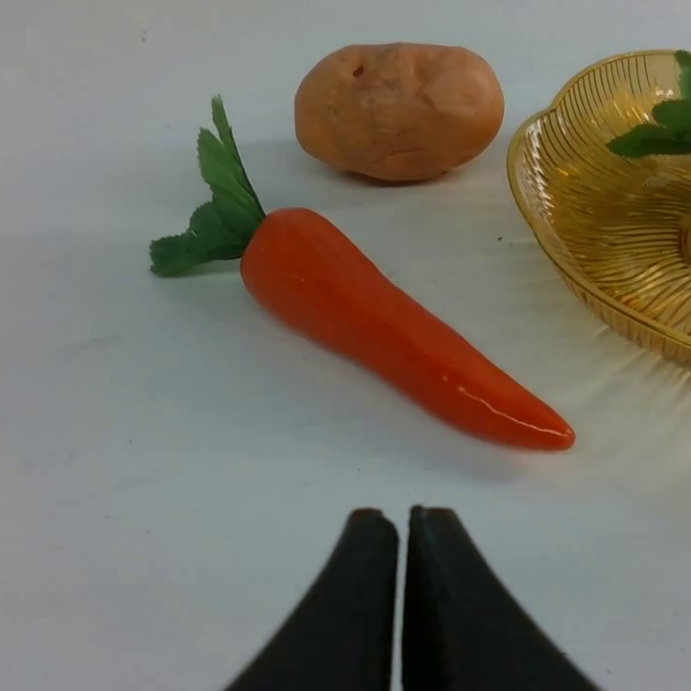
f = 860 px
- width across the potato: 2 inches
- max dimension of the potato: 4 inches
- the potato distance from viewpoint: 14 inches
